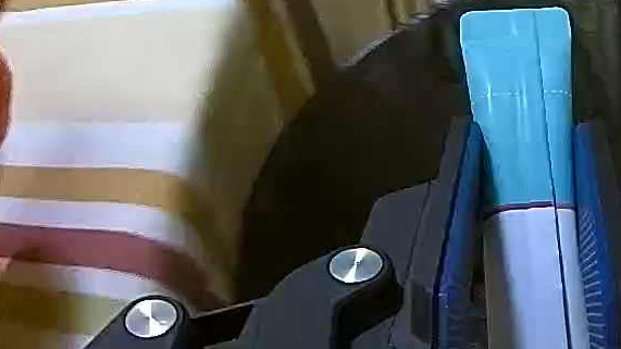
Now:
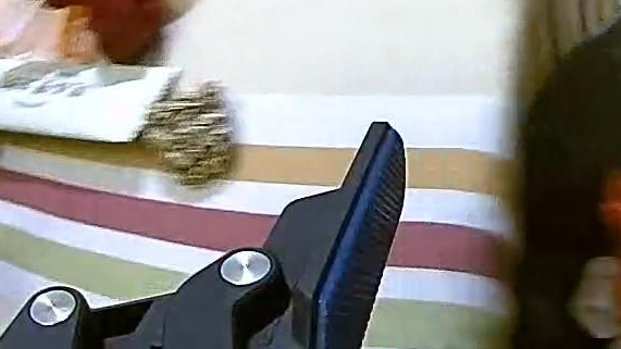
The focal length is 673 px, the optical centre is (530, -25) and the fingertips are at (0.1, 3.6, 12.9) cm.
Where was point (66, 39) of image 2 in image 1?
out of view
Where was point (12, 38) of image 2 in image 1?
out of view
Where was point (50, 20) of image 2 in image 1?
out of view
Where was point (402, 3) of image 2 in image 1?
[133, 41]
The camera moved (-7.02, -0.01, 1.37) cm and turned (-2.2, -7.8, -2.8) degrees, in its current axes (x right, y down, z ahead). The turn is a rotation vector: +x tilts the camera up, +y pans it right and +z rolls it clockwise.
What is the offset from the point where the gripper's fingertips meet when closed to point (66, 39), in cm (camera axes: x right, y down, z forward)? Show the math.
In image 1: out of view, so can't triangulate
Depth by eye ≈ 19.6 cm
Right of the camera ≈ -16.4 cm
Down from the camera ≈ 2.3 cm
Offset = (right, down, depth) - fingertips = (-16.4, 2.3, 19.6) - (0.1, 3.6, 12.9) = (-16.5, -1.3, 6.7) cm
Between the fingers? no
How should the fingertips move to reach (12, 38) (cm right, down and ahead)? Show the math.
In image 1: out of view, so can't triangulate
Depth by eye ≈ 19.1 cm
Right of the camera ≈ -18.9 cm
Down from the camera ≈ 2.3 cm
Offset = (right, down, depth) - fingertips = (-18.9, 2.3, 19.1) - (0.1, 3.6, 12.9) = (-19.0, -1.3, 6.2) cm
Between the fingers? no
